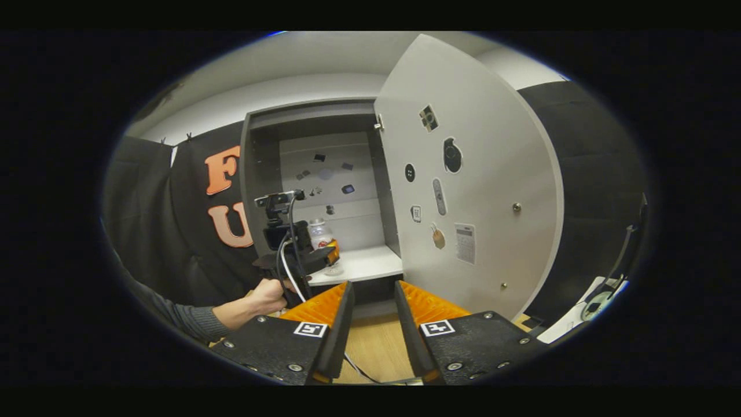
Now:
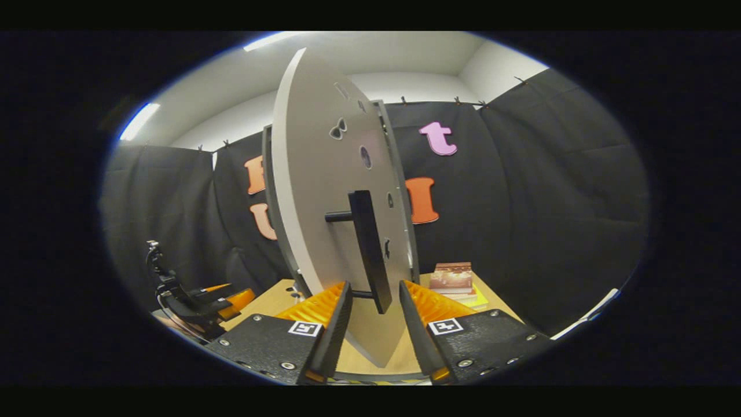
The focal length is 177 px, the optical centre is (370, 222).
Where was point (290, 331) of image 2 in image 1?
on the gripper
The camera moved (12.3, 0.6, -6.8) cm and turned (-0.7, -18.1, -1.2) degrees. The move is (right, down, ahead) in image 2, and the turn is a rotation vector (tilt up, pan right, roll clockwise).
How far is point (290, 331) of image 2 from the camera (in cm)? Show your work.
In image 1: it moves with the camera, so can't triangulate
Depth ≈ 6.1 cm
